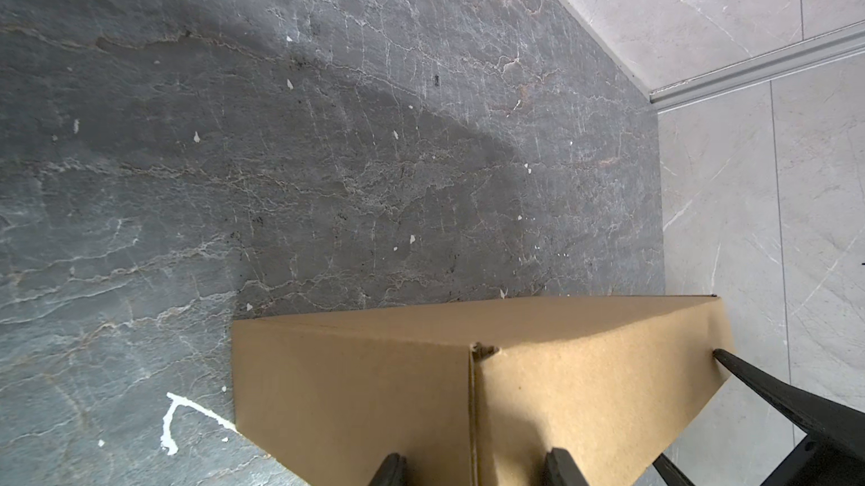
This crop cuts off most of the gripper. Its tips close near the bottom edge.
**How far is the cardboard at pixel (467, 386) displaced sideways from the gripper fingers?**
0.2 cm left

**I'm the arm. In my wrist camera, how far is the cardboard at pixel (467, 386) above or below where I'm pointing?**
3.3 cm up

**What depth does the camera see the cardboard at pixel (467, 386) at?**
about 7.7 cm

